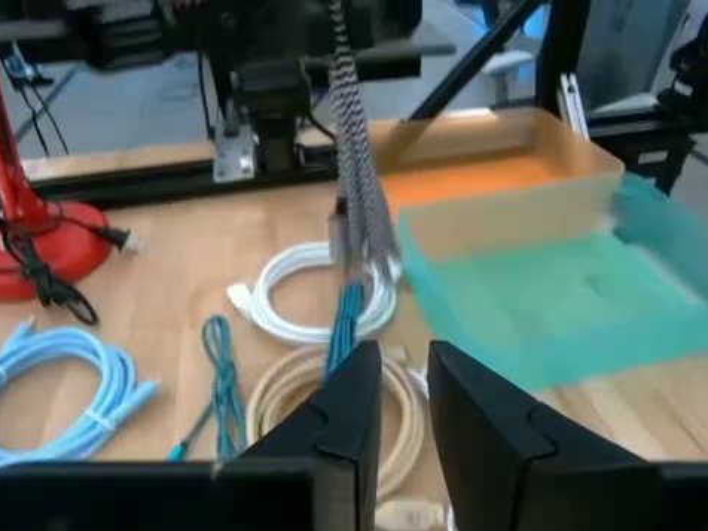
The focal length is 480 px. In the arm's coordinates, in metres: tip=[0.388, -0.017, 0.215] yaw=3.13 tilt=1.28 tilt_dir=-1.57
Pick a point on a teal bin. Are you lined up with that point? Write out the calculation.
Teal bin: at (579, 281)
Where the gripper would land if lowered straight down: below the image
Error right in the image ≈ 0.190 m
Error up in the image ≈ 0.285 m
Image right, in the arm's axes = (cos(yaw), sin(yaw)) = (cos(3.13), sin(3.13)) = (-1.000, 0.012)
Image up, in the arm's axes = (-sin(yaw), cos(yaw)) = (-0.012, -1.000)
Move = error right × image right + error up × image up = 0.190 × (-1.000, 0.012) + 0.285 × (-0.012, -1.000) = (-0.193, -0.283) m
Target = tip + move = (0.388, -0.017) + (-0.193, -0.283) = (0.195, -0.300) m
Distance to move = √((-0.193)² + (-0.283)²) = 0.343 m
Lined up (within 0.02 m)? 0.343 ≥ 0.02, so no
